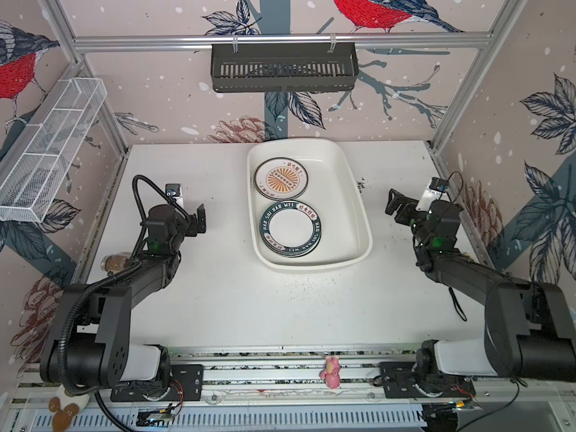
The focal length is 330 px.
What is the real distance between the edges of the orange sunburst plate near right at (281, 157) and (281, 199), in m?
0.16
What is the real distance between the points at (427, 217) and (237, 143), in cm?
73.9
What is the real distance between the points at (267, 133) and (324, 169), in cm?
25.8
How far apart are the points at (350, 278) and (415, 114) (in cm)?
64.4
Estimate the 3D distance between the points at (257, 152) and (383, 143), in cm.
49.1
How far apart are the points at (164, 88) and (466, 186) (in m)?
1.05
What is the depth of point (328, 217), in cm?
101.3
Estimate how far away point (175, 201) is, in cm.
77.6
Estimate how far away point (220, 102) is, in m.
1.13
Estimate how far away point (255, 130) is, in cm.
123.5
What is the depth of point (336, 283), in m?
0.90
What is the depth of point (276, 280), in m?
0.91
